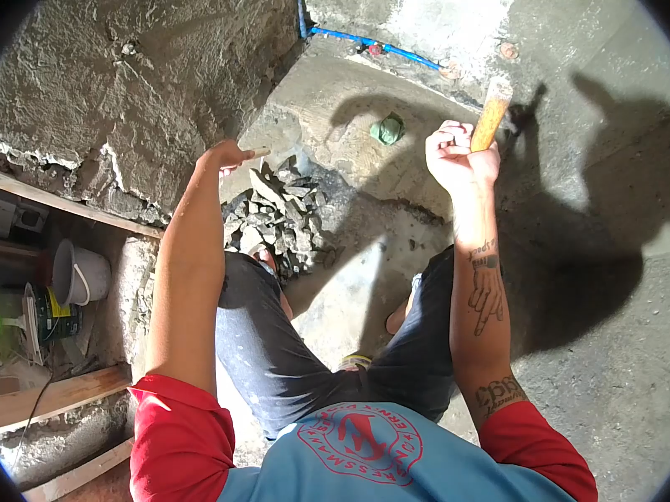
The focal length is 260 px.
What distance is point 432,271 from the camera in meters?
0.396

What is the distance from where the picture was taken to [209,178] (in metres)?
0.351

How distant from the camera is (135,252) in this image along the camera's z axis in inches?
29.59

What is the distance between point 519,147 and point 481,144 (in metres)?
0.662

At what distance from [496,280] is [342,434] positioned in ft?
0.978

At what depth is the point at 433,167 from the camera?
31.1cm

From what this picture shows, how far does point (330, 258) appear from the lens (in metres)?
0.794

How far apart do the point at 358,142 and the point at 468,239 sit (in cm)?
64.9

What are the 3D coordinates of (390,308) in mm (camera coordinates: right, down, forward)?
(170, 176, 770)

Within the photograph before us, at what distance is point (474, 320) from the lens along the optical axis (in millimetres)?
284

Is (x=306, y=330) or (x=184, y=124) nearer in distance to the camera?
(x=184, y=124)

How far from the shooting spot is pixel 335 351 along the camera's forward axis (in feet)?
2.533

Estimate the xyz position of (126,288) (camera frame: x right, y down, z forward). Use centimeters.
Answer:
(-80.1, 13.5, 74.0)

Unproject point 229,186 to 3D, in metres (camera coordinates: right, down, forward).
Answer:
(-0.377, -0.234, 0.851)

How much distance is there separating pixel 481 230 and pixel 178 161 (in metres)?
0.782

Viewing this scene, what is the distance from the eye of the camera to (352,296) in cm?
79.3

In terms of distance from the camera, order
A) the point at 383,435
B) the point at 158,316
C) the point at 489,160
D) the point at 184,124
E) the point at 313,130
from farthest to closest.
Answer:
the point at 313,130
the point at 184,124
the point at 489,160
the point at 383,435
the point at 158,316

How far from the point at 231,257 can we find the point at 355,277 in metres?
0.518

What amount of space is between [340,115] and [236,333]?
2.650 feet

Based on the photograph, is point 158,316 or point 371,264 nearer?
point 158,316

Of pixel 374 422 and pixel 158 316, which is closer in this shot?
pixel 158 316

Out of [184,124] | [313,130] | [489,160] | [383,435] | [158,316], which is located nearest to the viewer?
[158,316]

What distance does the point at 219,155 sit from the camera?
39.5 cm
